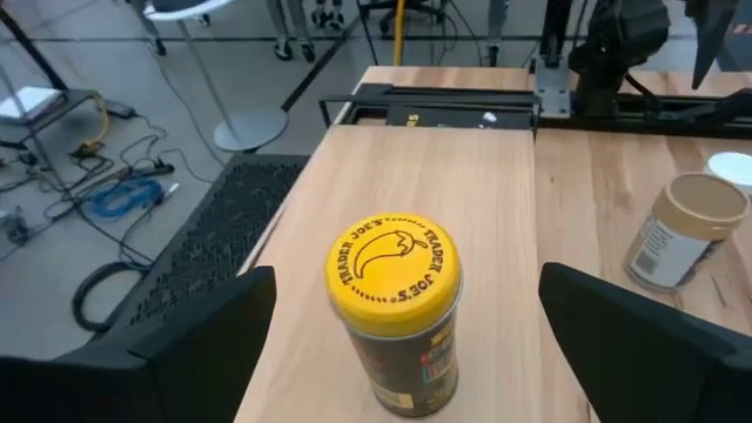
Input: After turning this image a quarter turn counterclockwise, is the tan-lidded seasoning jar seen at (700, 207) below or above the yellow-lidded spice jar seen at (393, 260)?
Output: Above.
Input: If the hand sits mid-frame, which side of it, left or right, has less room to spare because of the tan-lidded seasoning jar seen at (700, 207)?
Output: Right.
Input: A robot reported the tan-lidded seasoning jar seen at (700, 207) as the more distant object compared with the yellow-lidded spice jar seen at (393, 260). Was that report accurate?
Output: Yes.
